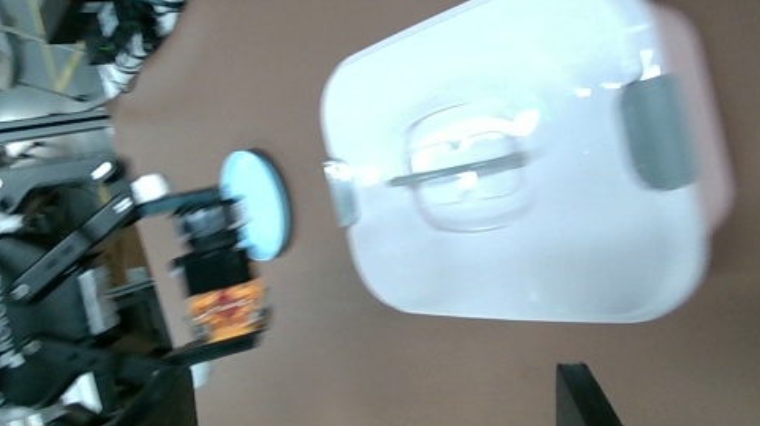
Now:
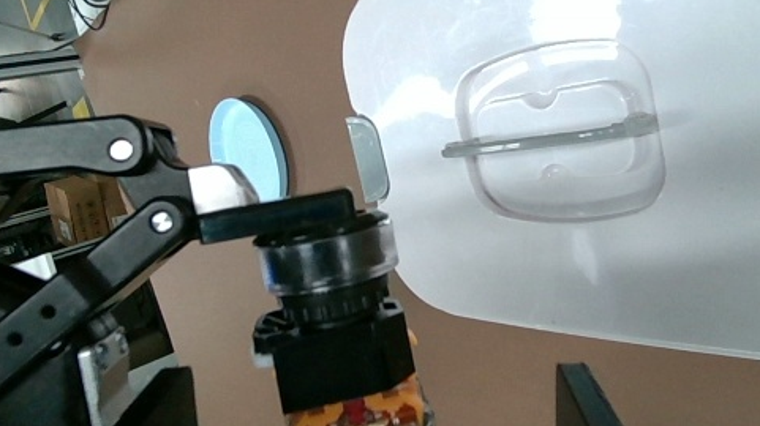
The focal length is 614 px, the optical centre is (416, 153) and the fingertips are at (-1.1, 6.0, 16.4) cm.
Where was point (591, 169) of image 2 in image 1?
[491, 192]
